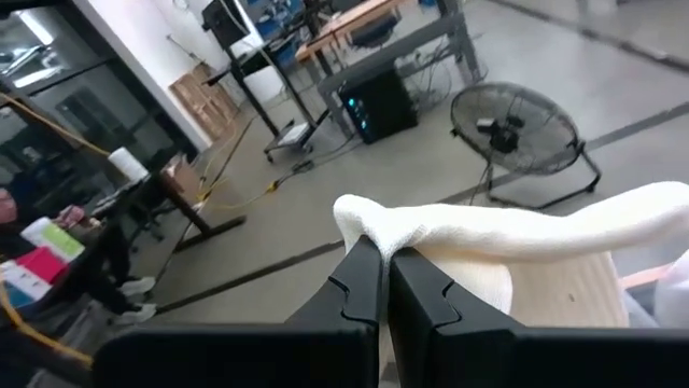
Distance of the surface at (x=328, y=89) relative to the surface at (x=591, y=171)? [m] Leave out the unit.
1.92
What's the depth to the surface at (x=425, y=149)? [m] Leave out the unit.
2.35
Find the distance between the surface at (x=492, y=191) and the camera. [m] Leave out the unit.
1.74
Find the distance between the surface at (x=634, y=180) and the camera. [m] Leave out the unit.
1.39
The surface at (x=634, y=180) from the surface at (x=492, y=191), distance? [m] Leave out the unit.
0.56
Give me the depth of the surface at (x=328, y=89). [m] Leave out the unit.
2.80
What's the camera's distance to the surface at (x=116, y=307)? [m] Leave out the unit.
2.24
